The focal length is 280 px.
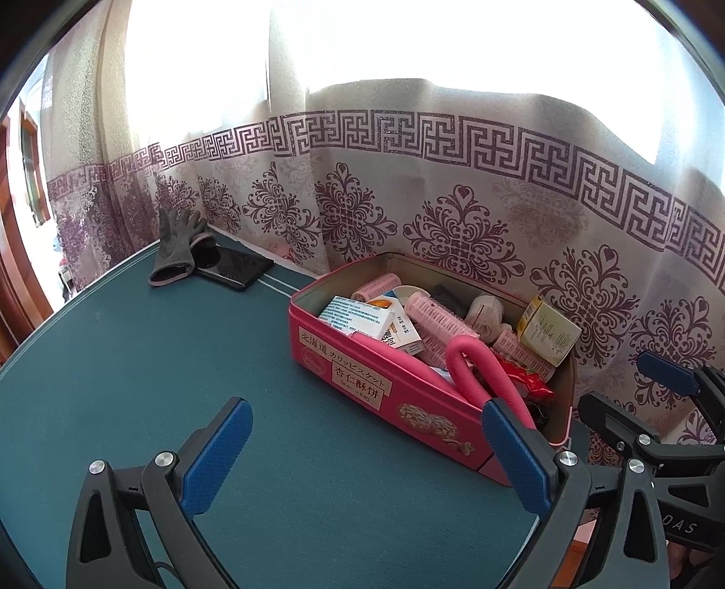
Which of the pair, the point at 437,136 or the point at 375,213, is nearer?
the point at 437,136

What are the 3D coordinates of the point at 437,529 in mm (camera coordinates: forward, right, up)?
(154, 50, -152)

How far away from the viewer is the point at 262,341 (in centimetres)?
29.2

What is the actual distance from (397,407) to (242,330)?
0.679 ft

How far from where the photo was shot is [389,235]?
1.111ft

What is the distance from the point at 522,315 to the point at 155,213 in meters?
0.737

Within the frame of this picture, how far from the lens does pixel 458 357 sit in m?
0.189

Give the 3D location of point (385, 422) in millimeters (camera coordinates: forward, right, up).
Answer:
(226, 15, -88)

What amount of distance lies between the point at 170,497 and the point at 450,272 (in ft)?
1.078

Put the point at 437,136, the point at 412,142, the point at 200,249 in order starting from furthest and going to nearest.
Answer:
the point at 200,249, the point at 412,142, the point at 437,136

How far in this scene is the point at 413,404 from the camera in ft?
0.608

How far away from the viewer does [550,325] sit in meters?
0.216

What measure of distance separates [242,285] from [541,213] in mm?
370

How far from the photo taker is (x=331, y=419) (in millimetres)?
229

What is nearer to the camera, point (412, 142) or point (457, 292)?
point (412, 142)

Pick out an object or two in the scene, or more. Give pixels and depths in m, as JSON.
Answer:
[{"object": "patterned curtain", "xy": [454, 181], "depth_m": 0.237}, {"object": "bent pink foam tube", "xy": [494, 369], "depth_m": 0.184}, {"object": "pink tin", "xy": [384, 385], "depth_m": 0.196}, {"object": "red packet", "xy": [528, 385], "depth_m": 0.215}, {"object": "grey glove", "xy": [173, 246], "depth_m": 0.389}, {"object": "black phone", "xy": [234, 269], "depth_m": 0.382}]

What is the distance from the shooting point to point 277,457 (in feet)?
0.653

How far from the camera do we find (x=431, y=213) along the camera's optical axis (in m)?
0.279
